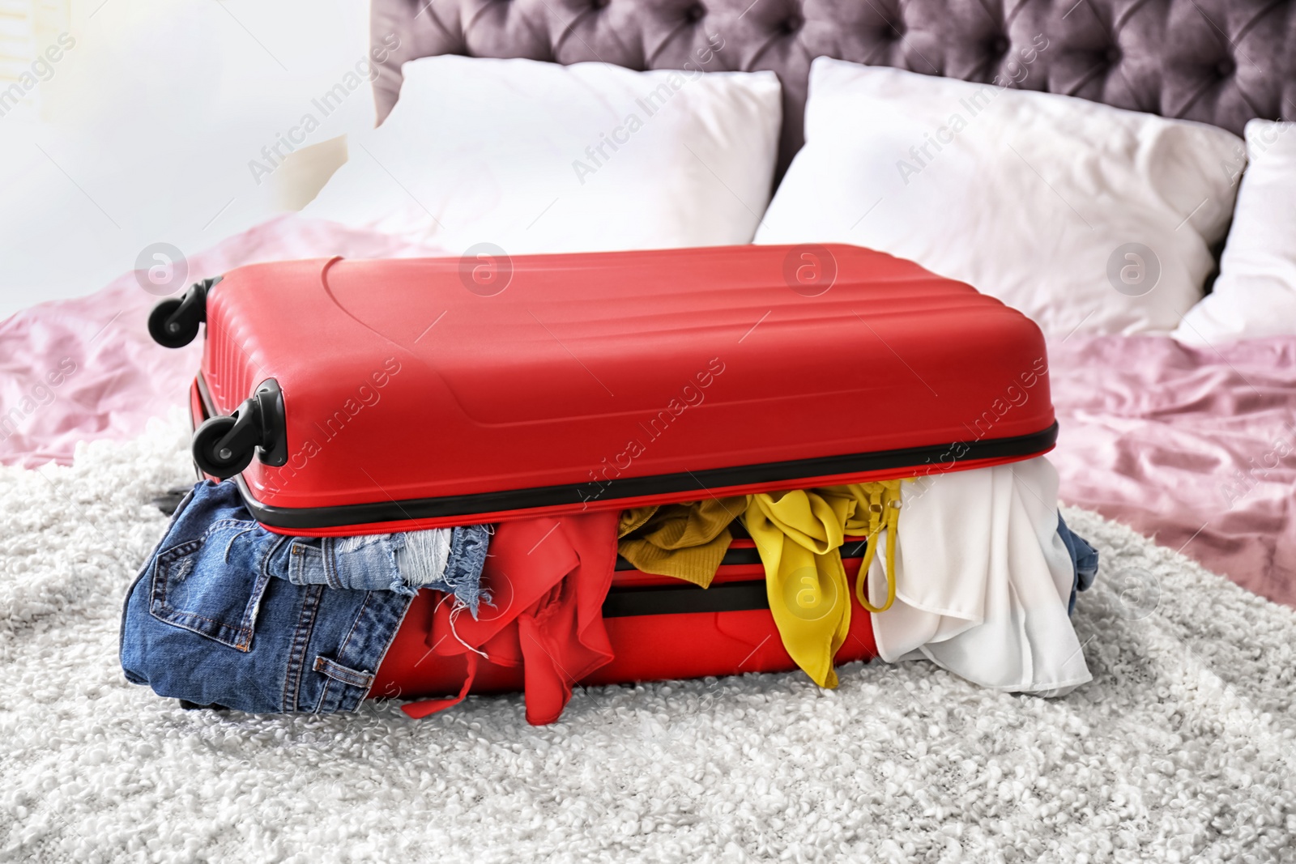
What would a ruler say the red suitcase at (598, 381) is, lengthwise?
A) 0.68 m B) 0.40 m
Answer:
A
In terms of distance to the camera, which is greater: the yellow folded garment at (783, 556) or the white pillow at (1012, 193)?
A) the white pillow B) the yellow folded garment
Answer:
A
